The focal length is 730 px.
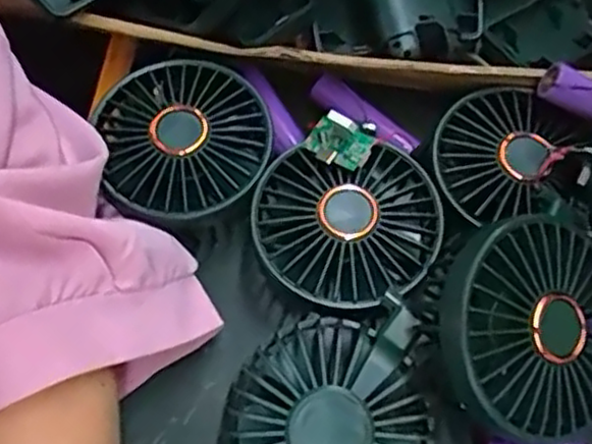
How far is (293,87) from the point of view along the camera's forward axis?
0.404m

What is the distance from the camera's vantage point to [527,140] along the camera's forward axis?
0.348m

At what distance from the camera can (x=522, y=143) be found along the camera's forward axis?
35.0 cm

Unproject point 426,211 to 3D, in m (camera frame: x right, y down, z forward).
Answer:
(0.061, -0.005, 0.342)

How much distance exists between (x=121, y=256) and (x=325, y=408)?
10.1 cm

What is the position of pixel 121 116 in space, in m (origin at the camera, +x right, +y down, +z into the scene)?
(-0.086, -0.052, 0.362)

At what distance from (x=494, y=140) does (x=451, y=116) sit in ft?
0.077

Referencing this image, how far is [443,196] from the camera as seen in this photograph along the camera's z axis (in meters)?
0.340

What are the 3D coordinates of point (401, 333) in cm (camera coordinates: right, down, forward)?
(4.5, 4.7, 31.0)

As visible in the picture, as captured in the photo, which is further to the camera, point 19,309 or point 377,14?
point 377,14

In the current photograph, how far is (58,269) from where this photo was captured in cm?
28.7

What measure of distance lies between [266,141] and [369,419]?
13.9 centimetres

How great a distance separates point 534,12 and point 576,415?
0.737 feet

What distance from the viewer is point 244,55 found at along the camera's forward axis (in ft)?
1.223

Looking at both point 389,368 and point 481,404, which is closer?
point 481,404

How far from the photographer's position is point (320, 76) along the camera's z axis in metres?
0.391

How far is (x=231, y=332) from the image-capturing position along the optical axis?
1.175 feet

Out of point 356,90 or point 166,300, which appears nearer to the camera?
point 166,300

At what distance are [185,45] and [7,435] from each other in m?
0.204

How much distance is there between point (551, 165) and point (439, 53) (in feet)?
0.261

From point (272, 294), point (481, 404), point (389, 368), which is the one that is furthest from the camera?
point (272, 294)

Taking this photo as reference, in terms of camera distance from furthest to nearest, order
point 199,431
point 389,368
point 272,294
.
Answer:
point 272,294, point 199,431, point 389,368

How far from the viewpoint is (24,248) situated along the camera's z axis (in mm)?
280
